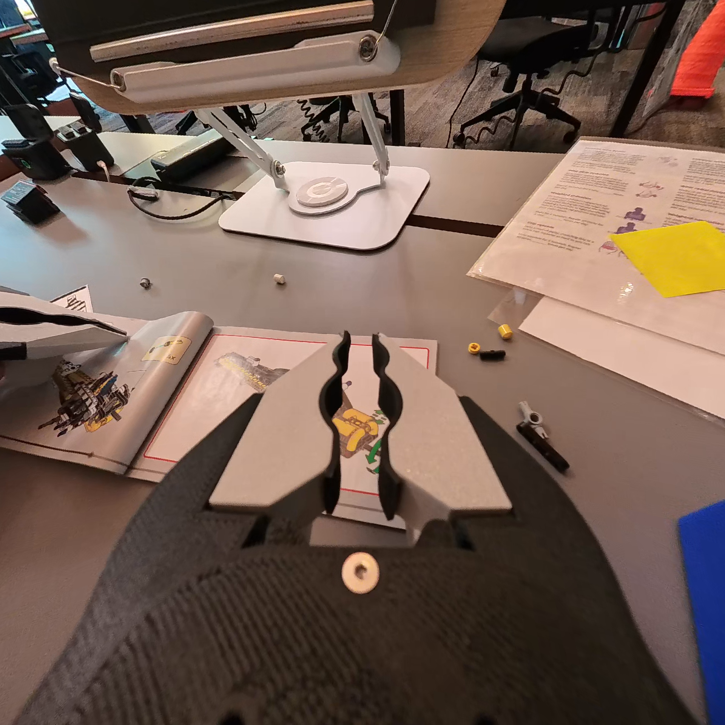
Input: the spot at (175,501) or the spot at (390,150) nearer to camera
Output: That would be the spot at (175,501).
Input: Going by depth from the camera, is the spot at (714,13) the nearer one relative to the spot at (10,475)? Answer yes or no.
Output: no
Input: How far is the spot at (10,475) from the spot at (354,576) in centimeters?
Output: Roughly 29.1 centimeters in a straight line.
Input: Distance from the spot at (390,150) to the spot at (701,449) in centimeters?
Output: Best guess: 44.8 centimeters.
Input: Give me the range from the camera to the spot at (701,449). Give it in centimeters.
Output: The depth is 16.1 centimeters.
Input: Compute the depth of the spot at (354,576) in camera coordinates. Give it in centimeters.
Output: Depth: 5.2 centimeters.
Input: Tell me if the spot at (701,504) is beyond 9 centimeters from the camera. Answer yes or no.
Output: yes
